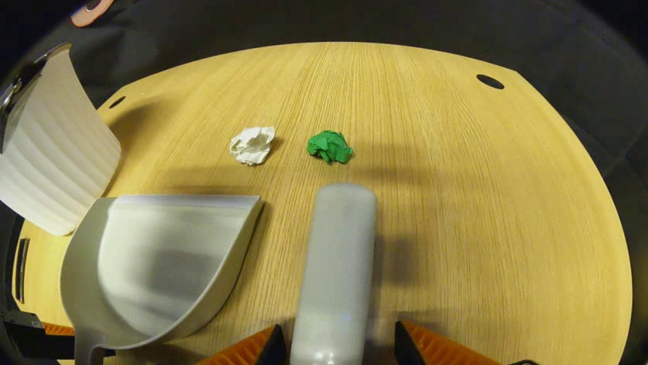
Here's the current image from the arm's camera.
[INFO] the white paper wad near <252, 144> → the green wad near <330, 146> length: 6.9 cm.
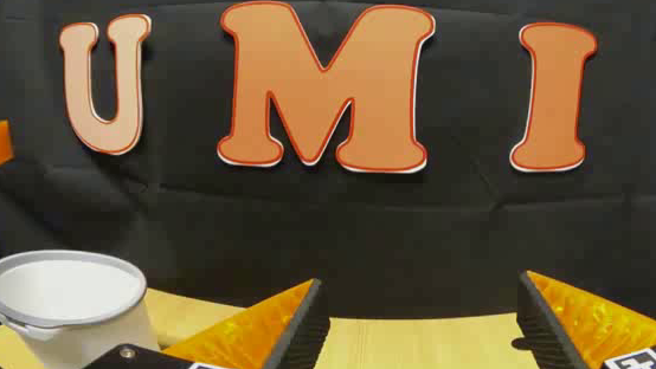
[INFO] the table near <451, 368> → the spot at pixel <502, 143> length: 42.1 cm.
